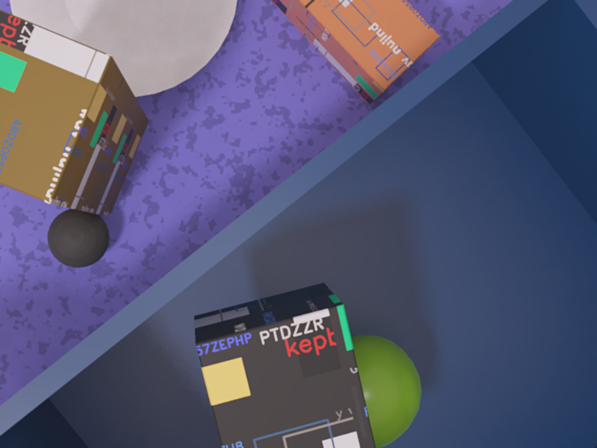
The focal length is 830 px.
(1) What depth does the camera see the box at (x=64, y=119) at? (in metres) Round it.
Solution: 0.37
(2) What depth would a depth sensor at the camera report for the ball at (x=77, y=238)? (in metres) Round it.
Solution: 0.53
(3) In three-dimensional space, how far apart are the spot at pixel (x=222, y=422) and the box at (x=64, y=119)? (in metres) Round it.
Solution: 0.18
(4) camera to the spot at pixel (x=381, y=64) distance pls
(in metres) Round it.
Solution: 0.54
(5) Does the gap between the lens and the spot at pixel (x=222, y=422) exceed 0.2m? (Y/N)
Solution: Y
